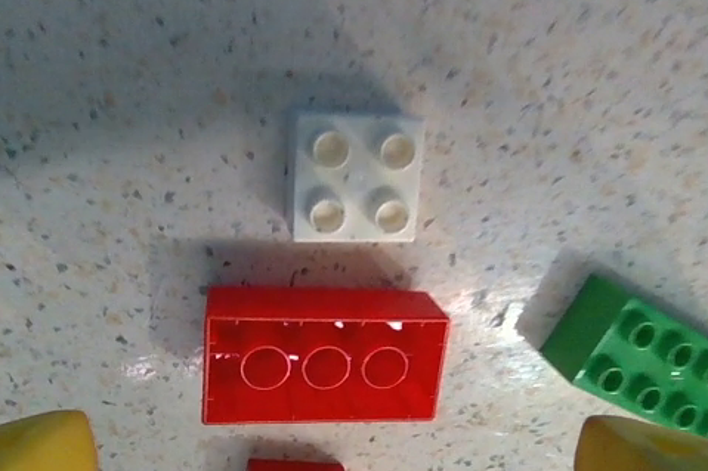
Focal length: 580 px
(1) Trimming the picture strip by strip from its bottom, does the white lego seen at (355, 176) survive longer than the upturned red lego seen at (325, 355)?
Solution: yes
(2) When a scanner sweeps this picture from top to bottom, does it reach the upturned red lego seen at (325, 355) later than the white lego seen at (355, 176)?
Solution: yes
